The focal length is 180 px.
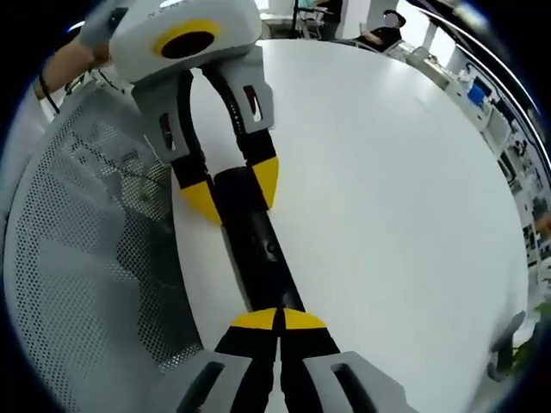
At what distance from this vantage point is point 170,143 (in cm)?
10.2

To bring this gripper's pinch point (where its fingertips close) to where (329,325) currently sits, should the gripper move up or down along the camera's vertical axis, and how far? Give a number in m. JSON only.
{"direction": "down", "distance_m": 0.034}

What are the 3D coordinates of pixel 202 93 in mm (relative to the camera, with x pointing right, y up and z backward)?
(-130, 223, -241)

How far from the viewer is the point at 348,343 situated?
123mm

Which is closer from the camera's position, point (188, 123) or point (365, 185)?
point (188, 123)

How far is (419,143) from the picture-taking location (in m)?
0.217

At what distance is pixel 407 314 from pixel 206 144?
11.55 inches

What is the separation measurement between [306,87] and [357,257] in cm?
28.2

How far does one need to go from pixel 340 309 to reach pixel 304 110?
247mm

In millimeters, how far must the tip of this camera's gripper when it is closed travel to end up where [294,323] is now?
46

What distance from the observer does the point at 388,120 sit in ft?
0.755

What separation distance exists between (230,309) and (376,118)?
1.068 ft

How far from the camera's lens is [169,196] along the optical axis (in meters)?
0.168

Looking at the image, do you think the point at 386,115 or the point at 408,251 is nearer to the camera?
the point at 408,251

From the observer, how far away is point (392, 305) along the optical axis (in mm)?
135

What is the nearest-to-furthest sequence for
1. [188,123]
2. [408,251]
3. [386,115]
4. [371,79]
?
1. [188,123]
2. [408,251]
3. [386,115]
4. [371,79]

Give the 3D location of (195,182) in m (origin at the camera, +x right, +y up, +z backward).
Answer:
(-0.059, 0.027, -0.120)

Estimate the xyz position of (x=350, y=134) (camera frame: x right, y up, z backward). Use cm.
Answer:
(9.7, 11.3, -20.7)

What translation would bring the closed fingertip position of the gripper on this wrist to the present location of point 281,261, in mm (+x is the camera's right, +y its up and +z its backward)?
(-8, 23, -9)

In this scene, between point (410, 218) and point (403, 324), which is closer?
point (403, 324)

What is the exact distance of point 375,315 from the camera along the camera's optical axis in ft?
0.433

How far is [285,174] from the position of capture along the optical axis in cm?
17.9

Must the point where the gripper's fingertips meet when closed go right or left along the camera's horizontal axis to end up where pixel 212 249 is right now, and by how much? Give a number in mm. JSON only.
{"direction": "left", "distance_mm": 68}

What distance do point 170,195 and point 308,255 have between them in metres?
0.152

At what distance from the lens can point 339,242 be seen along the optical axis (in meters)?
0.156

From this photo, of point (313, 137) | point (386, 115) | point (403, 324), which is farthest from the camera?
point (386, 115)

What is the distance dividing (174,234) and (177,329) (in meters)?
0.092
